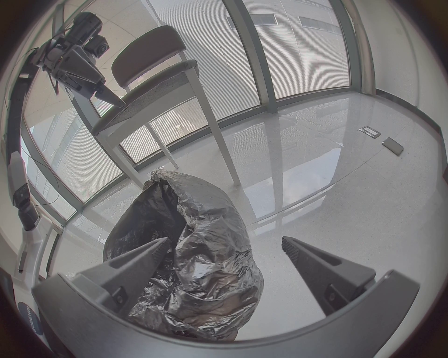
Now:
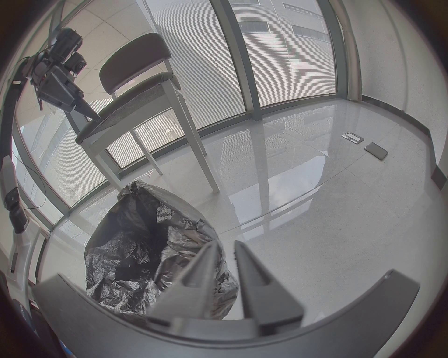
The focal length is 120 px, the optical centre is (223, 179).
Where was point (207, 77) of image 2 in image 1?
[219, 71]
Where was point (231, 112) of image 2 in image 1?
[241, 106]
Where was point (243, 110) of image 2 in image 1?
[258, 103]
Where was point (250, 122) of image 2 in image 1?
[265, 115]
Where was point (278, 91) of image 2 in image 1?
[290, 84]
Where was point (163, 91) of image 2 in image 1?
[186, 80]
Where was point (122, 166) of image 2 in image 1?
[136, 161]
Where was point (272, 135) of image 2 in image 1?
[288, 128]
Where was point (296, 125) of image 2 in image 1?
[311, 118]
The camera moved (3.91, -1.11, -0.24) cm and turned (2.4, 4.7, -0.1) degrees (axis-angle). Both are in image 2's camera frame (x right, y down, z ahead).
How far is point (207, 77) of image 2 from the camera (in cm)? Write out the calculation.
In image 1: (219, 71)
Lens distortion: too large to triangulate
Estimated depth ≈ 85.7 cm
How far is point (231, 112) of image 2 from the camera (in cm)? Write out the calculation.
In image 1: (241, 106)
Lens distortion: too large to triangulate
Estimated depth ≈ 108.1 cm
